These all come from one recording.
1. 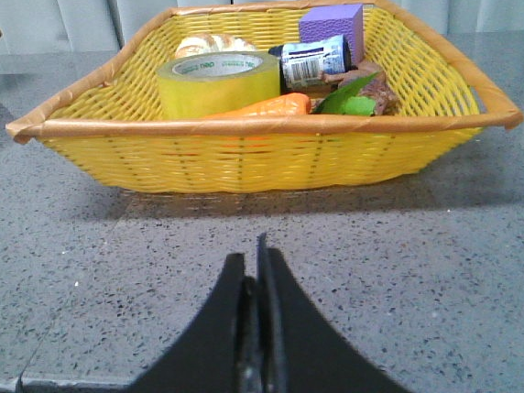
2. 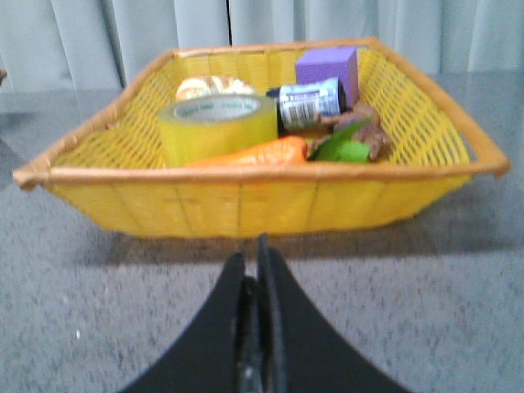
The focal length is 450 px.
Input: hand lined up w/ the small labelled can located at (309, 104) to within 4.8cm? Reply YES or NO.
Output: NO
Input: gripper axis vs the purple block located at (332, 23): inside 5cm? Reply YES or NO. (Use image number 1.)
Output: NO
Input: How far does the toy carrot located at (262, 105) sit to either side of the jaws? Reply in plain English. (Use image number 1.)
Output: In the left-right direction, the toy carrot located at (262, 105) is displaced from the claw by 0.7cm right.
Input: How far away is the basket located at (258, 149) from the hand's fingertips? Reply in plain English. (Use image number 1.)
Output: The distance from the fingertips to the basket located at (258, 149) is 15.2cm.
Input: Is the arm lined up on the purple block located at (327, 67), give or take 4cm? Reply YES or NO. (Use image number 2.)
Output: NO
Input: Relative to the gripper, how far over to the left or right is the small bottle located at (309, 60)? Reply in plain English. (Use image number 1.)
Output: Taken left-right from the claw, the small bottle located at (309, 60) is located 5.5cm right.
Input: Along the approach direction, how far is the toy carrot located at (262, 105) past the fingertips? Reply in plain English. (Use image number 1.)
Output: In the gripper's forward direction, the gap from the tips to the toy carrot located at (262, 105) measures 22.6cm.
